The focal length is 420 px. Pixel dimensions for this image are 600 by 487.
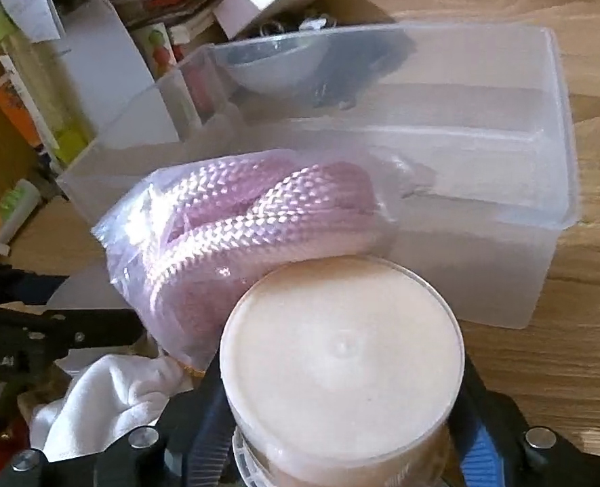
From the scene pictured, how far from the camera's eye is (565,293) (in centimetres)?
16.0

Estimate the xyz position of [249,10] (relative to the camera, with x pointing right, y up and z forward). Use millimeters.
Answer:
(-45, 190, 304)

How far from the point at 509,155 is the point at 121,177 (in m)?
0.220

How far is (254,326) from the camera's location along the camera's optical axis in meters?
0.090

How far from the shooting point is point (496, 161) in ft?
0.751

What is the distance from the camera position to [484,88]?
0.232 m

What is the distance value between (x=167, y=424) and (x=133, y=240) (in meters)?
0.041

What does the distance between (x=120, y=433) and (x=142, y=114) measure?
0.687 ft

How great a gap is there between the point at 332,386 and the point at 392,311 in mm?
22

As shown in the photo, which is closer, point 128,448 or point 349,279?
point 128,448

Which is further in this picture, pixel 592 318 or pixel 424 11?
pixel 424 11

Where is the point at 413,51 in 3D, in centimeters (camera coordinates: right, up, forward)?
(6.8, 12.0, 23.5)

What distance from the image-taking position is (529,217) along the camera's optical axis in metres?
0.109

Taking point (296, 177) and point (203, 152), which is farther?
point (203, 152)

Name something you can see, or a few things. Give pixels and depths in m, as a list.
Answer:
- round tub [341,379]: 0.079 m

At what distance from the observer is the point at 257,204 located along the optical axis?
9.4 cm

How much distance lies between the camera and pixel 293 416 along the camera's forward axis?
75mm

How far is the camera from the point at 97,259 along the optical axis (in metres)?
0.285
